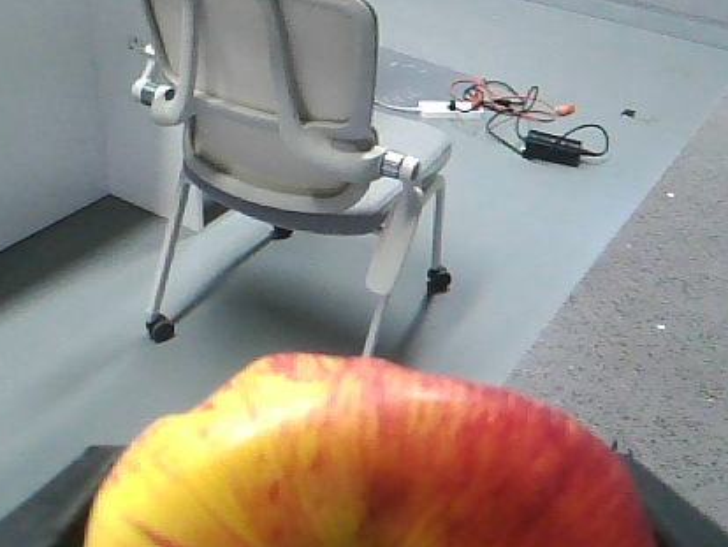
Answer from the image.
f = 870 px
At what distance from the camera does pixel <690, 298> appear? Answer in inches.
The camera is 28.3 inches from pixel <690, 298>.

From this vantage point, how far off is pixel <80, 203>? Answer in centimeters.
I'd say 229.9 centimeters.

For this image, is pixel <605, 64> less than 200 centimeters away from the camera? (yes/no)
no

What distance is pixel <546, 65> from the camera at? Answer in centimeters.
It's about 334.8 centimeters away.

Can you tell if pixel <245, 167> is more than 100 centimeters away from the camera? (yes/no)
yes

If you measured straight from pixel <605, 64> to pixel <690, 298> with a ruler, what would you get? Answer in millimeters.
2896 millimeters

